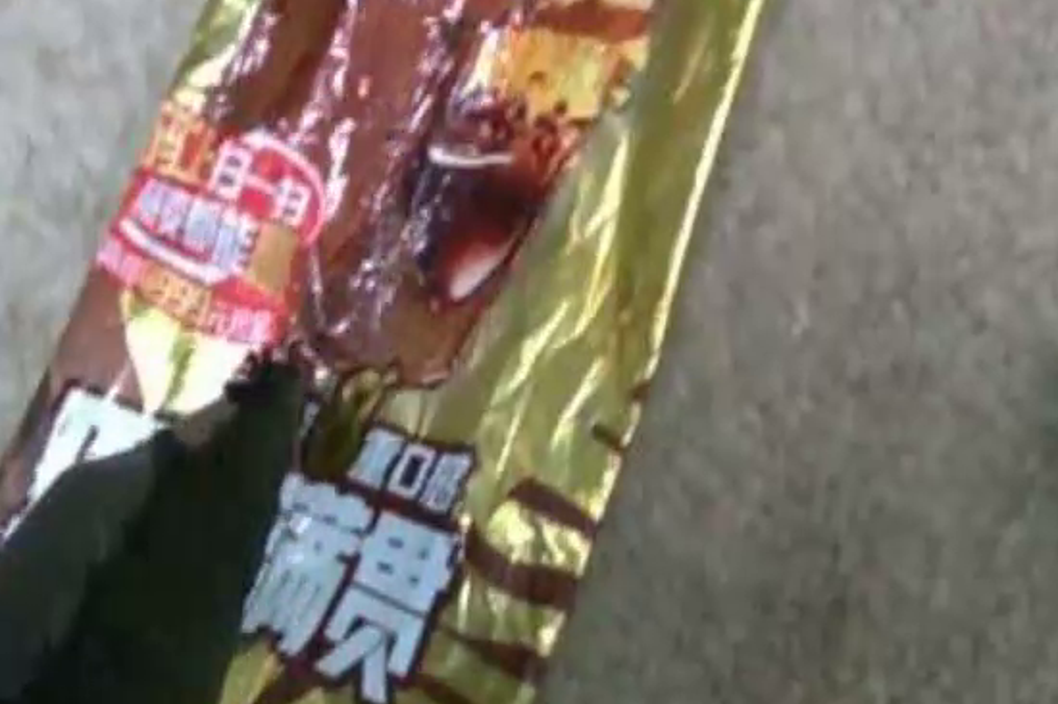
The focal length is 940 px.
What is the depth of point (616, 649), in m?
0.125
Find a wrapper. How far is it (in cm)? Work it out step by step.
Position in the image: (422, 170)
Endpoints: (118, 211), (635, 421)
Apparent size = sqrt((635 - 118)^2 + (421 - 211)^2) = 558 px
Real size: about 7.6 cm
Distance from the camera = focal length * real size / apparent size = 940 * 7.6 / 558 = 12.8 cm
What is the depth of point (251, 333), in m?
0.126
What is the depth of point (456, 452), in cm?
12.1
